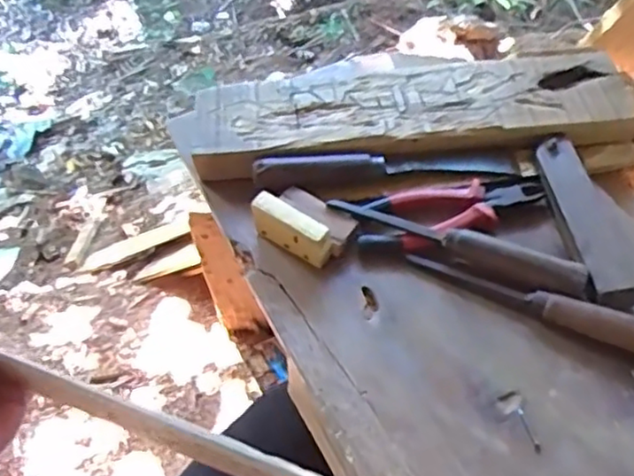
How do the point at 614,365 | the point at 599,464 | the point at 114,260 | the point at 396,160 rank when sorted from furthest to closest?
the point at 114,260
the point at 396,160
the point at 614,365
the point at 599,464

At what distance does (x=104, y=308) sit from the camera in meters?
1.709

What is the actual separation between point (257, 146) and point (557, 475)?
40.4 centimetres

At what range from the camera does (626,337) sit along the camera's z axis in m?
0.526

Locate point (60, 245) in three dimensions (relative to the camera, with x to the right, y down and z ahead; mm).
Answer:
(-894, 28, 2292)

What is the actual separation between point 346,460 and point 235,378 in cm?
92.8

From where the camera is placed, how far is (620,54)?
989 millimetres

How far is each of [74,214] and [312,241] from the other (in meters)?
2.217

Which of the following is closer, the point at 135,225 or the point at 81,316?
the point at 81,316

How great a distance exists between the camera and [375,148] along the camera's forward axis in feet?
2.183

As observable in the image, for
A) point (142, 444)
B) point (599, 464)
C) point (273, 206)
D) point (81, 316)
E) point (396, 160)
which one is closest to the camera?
point (599, 464)

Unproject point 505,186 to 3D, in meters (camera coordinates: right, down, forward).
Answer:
(0.186, -0.051, 0.644)

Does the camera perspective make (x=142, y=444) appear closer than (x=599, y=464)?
No

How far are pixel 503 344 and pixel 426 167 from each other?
0.201 metres

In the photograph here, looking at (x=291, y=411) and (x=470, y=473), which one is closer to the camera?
(x=470, y=473)

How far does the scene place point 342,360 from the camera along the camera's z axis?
549mm

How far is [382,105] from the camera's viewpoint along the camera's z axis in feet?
2.266

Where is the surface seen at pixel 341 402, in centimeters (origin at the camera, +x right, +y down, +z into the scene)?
(2.0, 13.3, 52.9)

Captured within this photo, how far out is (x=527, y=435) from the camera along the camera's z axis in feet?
1.657

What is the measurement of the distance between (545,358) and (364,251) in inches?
7.25

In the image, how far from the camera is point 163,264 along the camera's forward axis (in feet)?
5.681

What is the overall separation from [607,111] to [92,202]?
7.803ft

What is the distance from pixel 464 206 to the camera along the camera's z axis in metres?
0.628
